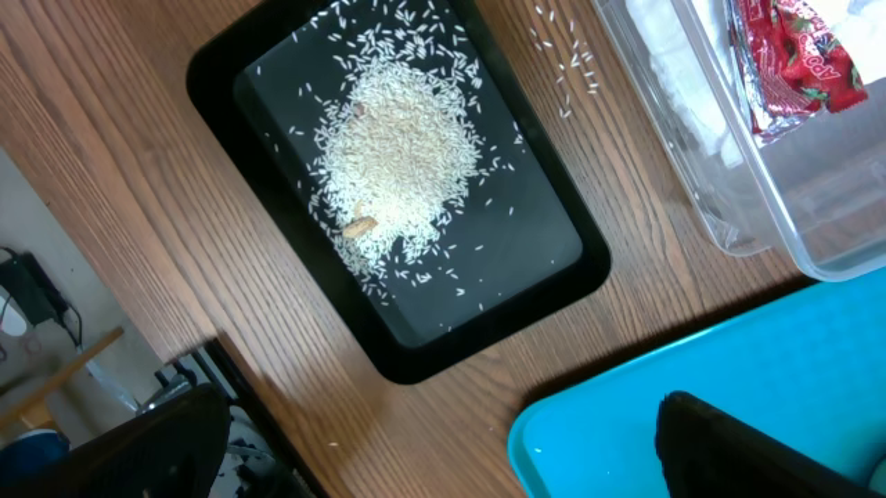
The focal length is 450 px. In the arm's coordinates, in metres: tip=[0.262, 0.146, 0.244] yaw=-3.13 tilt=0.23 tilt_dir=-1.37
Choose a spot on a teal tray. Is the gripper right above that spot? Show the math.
Teal tray: at (785, 365)
Spot straight below the gripper: (457, 218)
Offset right in the image ~ 0.261 m
Offset up in the image ~ -0.112 m
Image right, in the arm's axes = (cos(yaw), sin(yaw)) = (cos(-3.13), sin(-3.13)) = (-1.000, -0.012)
Image up, in the arm's axes = (-sin(yaw), cos(yaw)) = (0.012, -1.000)
Move = offset right * image right + offset up * image up = 0.261 * (-1.000, -0.012) + (-0.112) * (0.012, -1.000) = (-0.262, 0.109) m
Target = tip + move = (0.262, 0.146) + (-0.262, 0.109) = (0.000, 0.255) m
Distance to move = sqrt((-0.262)**2 + 0.109**2) = 0.284 m
Lined up (within 0.02 m)? 0.284 >= 0.02, so no
